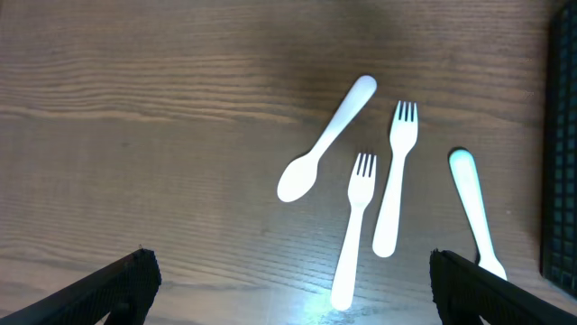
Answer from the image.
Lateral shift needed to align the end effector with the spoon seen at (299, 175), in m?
Right by 0.010 metres.
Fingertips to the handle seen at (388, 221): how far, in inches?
About 8.9 inches.
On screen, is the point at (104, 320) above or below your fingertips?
Below.
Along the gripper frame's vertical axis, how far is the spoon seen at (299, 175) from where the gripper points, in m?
Down by 0.079 metres.
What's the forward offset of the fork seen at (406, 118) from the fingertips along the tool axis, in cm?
About 22.1 centimetres.
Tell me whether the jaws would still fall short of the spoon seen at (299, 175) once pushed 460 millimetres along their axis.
Nope.
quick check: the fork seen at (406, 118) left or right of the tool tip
Right.
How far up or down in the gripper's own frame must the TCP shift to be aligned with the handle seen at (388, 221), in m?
Down by 0.112 metres.
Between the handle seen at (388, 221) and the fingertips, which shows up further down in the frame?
The fingertips.
